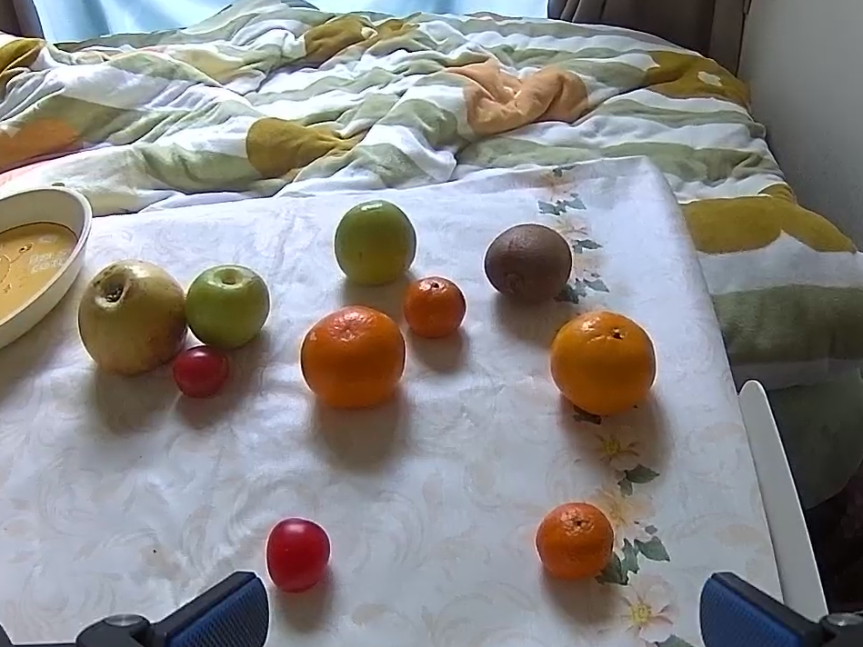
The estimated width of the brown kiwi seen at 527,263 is 5.2 cm.
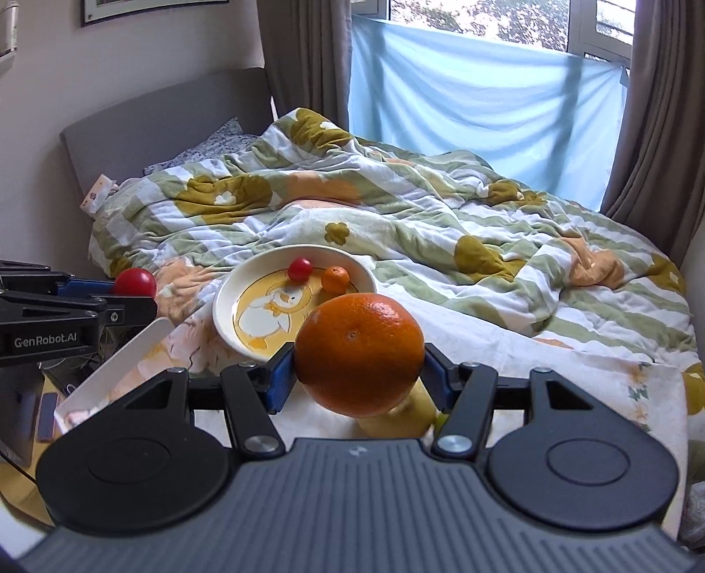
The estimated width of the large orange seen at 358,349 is 4.7 cm.
